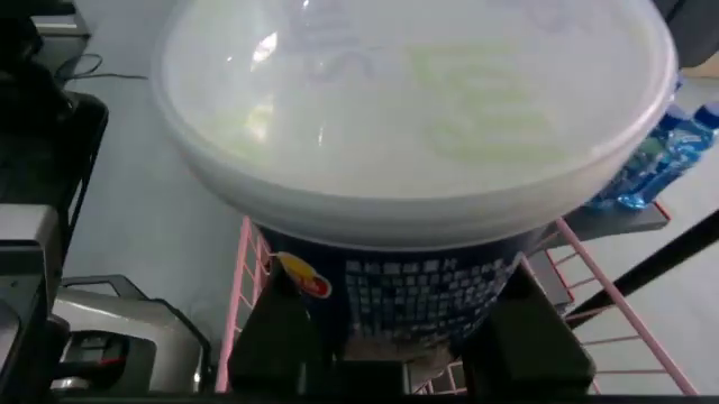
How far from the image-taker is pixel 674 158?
553 mm

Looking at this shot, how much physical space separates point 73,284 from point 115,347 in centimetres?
17.4

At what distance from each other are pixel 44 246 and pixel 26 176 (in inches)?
3.77

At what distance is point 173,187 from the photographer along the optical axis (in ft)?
3.68

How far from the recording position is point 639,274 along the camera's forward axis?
1.633 feet

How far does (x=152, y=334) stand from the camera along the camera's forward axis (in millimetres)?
726

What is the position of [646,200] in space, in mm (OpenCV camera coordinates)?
(489, 1, 620)

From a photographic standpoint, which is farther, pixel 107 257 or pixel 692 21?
pixel 107 257

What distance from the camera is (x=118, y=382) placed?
0.70m

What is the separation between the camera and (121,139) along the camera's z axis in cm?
123.0

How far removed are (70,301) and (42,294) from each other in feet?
1.18

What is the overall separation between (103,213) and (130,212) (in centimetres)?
7.8

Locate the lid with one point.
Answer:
[404,101]

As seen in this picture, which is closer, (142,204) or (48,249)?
(48,249)

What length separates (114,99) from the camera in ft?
4.33

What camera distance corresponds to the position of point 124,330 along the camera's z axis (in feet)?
2.35

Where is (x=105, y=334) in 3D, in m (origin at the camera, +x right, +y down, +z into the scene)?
(-0.494, 0.265, 0.716)
